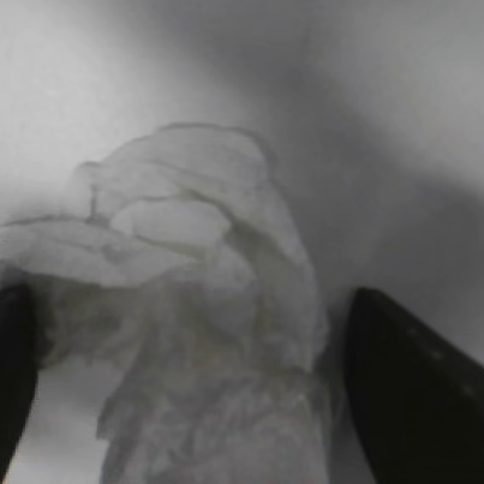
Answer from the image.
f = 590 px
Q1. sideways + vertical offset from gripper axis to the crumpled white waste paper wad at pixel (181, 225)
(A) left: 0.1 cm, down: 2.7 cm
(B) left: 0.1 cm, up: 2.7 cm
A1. B

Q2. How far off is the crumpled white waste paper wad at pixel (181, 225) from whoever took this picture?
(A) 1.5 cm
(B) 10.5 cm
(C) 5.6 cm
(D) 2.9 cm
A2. B

